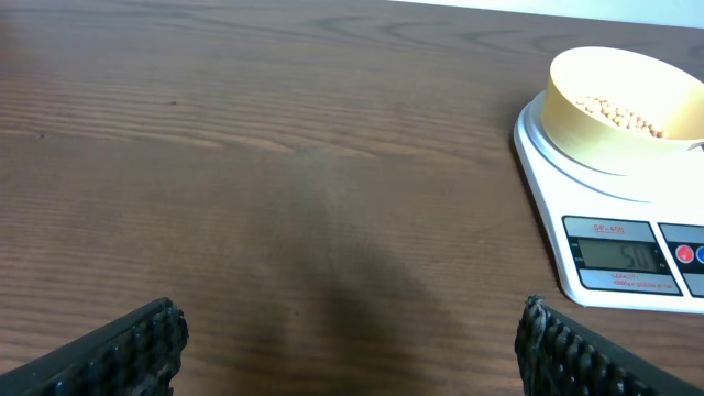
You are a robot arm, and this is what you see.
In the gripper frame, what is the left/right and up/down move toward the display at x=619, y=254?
Right 18.3 cm, down 7.0 cm.

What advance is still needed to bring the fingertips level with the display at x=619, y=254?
Approximately 13.1 cm.

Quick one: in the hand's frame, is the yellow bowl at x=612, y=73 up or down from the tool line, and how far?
Up 3.4 cm.

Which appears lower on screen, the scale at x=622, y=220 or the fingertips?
The fingertips.

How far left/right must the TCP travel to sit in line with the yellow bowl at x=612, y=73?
Right 22.5 cm.

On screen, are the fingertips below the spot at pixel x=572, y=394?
No.

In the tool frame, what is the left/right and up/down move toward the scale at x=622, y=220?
Right 19.6 cm, down 5.6 cm.

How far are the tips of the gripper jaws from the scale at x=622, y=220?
Approximately 25.6 cm.

